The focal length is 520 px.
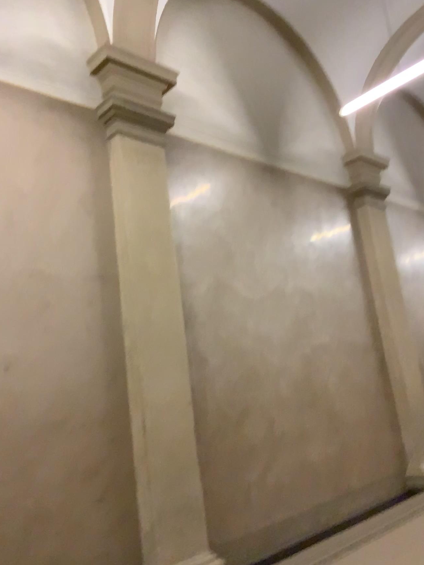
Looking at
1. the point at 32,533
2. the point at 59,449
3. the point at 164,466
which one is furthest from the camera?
the point at 164,466

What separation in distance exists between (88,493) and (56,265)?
1.76 meters

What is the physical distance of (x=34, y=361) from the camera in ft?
12.7

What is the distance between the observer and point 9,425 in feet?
12.0

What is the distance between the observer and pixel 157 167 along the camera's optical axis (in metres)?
4.87

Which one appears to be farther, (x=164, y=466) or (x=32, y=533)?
(x=164, y=466)

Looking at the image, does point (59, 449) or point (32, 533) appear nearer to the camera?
point (32, 533)

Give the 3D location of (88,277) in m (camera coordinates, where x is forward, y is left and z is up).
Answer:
(4.38, 1.04, 0.04)

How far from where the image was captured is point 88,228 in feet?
14.8

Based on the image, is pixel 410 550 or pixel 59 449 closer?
pixel 59 449

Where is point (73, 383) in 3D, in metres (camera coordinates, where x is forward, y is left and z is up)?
(4.06, 1.07, -0.78)

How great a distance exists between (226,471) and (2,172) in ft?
10.8

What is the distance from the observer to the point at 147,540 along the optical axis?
4.07 metres

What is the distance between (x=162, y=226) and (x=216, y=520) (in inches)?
106

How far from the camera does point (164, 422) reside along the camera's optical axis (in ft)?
14.3

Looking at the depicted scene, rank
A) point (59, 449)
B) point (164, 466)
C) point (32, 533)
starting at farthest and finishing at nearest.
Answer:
1. point (164, 466)
2. point (59, 449)
3. point (32, 533)

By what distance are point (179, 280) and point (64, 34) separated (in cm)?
260

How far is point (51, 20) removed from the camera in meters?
4.82

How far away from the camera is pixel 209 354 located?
501cm

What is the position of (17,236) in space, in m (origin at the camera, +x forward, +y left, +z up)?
(3.99, 1.50, 0.36)

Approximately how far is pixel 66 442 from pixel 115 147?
2576mm

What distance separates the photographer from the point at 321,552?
4659 mm

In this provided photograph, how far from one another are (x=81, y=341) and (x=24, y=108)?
1.99m
